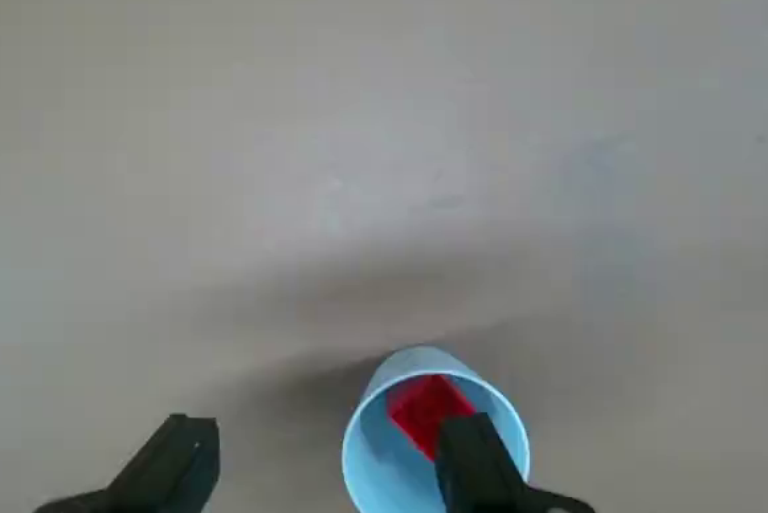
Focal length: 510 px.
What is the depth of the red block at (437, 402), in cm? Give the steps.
Physical size: about 3.2 cm
Endpoints: (404, 434), (456, 385)
Size in pixels = sqrt((456 - 404)^2 + (434 - 385)^2) = 71 px
Depth = focal length * physical size / size in pixels = 510 * 3.2 / 71 = 23.0 cm
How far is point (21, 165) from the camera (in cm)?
28.5
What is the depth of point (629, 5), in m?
0.271
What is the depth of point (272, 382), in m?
0.291
